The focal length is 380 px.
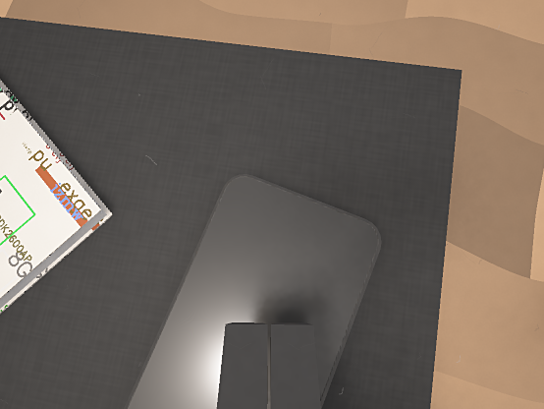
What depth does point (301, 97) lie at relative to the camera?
0.624 feet

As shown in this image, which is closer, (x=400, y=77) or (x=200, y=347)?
(x=200, y=347)

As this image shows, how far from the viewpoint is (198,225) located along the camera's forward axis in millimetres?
179

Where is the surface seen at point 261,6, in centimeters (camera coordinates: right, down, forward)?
(-0.6, -10.5, 20.5)

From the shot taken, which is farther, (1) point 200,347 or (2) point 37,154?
(2) point 37,154

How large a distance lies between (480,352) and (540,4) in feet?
0.57

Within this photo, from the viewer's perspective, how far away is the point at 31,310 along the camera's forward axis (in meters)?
0.17

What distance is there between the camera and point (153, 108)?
0.636ft

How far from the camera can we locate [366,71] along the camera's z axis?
0.627 feet

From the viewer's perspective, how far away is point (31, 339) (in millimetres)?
172

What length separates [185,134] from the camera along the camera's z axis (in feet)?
0.62

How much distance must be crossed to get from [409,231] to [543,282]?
6.0 centimetres

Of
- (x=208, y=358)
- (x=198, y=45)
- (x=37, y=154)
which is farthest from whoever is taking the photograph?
(x=198, y=45)

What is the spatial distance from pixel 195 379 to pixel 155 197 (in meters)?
0.08

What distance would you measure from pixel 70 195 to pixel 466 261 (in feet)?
0.60

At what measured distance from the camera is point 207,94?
19.4 cm

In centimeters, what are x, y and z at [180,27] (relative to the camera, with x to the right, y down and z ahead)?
(-4.9, -9.5, 20.6)
